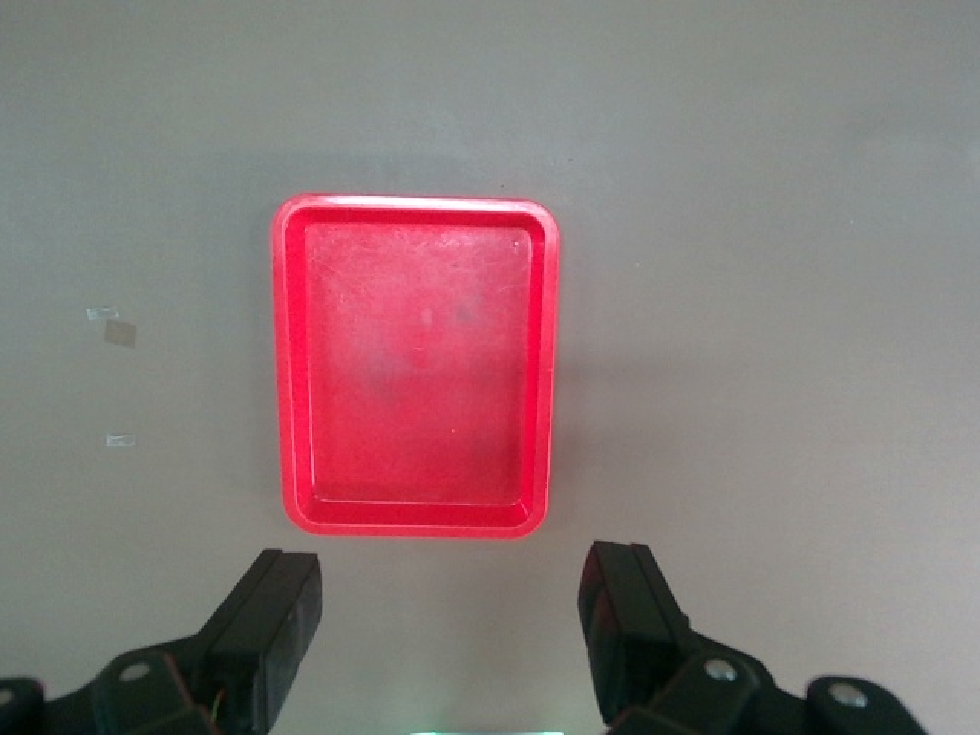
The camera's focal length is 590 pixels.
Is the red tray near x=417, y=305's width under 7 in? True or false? False.
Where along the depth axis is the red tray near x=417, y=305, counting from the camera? 0.582 m.
